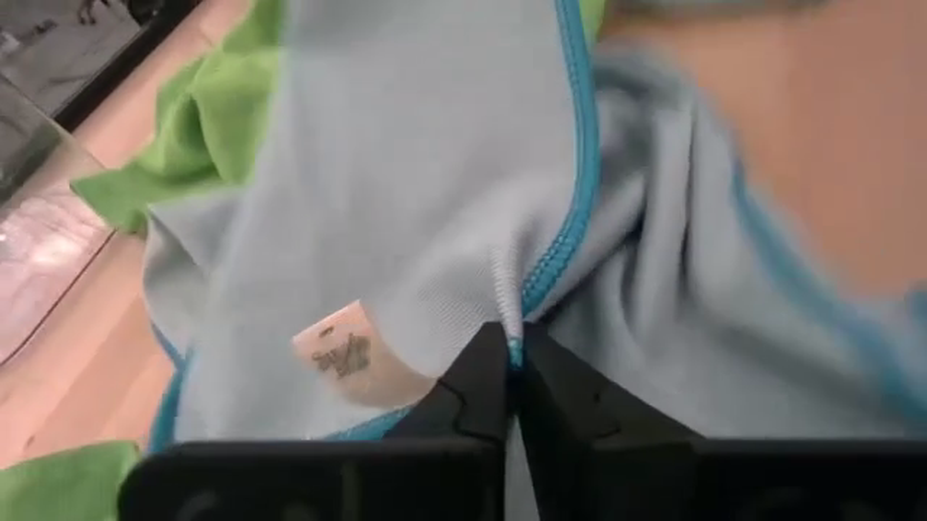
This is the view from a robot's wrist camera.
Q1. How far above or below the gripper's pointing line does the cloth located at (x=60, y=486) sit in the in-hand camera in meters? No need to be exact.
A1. Down by 0.08 m

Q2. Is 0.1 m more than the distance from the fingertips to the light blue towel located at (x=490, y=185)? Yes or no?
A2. Yes

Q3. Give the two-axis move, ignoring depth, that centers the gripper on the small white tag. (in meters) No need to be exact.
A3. Left by 0.05 m / down by 0.02 m

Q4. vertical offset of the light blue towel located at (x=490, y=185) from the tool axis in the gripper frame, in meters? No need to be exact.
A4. Up by 0.03 m

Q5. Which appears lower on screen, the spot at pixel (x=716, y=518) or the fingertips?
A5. The spot at pixel (x=716, y=518)

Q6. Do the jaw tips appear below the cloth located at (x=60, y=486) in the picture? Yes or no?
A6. No

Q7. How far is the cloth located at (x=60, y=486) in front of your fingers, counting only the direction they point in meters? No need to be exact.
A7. Approx. 0.03 m

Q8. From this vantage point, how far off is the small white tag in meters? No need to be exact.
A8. Approx. 0.14 m

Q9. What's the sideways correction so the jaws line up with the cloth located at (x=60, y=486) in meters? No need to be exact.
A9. Left by 0.16 m

